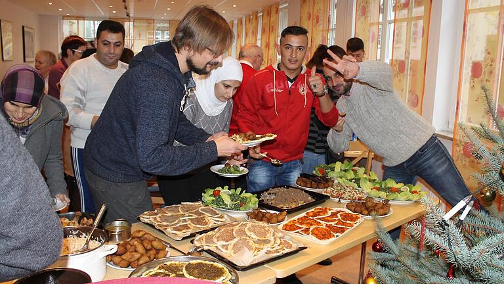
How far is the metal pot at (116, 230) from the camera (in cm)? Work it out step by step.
Edges: (104, 228), (131, 228)
Actual span ~ 10.6 cm
Span in pixels = 131 - 104 = 27 px
Focal length ~ 450 px
Depth = focal length * actual span / span in pixels = 450 * 10.6 / 27 = 176.7 cm
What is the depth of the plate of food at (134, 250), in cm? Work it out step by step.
Edges: (107, 264), (164, 242)
Actual span ~ 21.7 cm
Span in pixels = sqrt((164 - 107)**2 + (264 - 242)**2) = 61 px
Depth = focal length * actual span / span in pixels = 450 * 21.7 / 61 = 160.1 cm
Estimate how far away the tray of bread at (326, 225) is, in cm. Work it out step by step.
Edges: (284, 222), (356, 226)
Actual span ~ 33.2 cm
Span in pixels = sqrt((356 - 284)**2 + (226 - 222)**2) = 72 px
Depth = focal length * actual span / span in pixels = 450 * 33.2 / 72 = 207.5 cm
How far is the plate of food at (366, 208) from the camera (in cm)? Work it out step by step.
Edges: (345, 207), (391, 206)
Actual span ~ 22.8 cm
Span in pixels = sqrt((391 - 345)**2 + (207 - 206)**2) = 46 px
Depth = focal length * actual span / span in pixels = 450 * 22.8 / 46 = 223.0 cm
